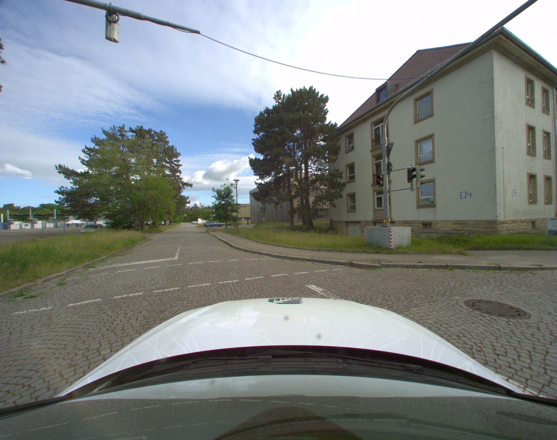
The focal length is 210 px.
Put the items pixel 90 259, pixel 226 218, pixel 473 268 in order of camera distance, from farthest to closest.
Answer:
pixel 226 218 > pixel 90 259 > pixel 473 268

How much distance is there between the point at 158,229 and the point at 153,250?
98.2 ft

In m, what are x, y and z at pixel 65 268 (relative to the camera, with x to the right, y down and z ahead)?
(-7.11, 1.61, 6.84)

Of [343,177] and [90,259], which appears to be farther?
[343,177]

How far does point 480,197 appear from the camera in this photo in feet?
44.8

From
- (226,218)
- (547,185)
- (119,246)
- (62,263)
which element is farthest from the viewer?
(226,218)

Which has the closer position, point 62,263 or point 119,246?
point 62,263

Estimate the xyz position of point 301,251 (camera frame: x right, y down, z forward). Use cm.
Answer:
(90, 154, 992)

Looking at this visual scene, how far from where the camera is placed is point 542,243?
30.6 feet

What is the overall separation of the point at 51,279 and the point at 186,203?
6505 cm

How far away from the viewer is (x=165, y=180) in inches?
1358

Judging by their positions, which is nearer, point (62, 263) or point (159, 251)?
point (62, 263)

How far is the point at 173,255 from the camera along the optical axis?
9590 mm

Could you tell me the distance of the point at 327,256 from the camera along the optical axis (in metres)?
8.47

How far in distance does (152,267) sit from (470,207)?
1874cm

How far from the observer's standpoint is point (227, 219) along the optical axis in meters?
31.0

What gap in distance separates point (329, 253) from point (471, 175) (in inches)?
497

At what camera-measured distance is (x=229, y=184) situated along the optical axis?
32.7 metres

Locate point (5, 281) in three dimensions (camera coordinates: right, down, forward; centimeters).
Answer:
(-673, 149, 506)

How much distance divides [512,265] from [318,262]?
587cm

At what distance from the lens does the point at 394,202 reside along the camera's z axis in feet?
63.4

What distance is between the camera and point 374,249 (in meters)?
8.87

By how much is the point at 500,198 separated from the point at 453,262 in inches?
422
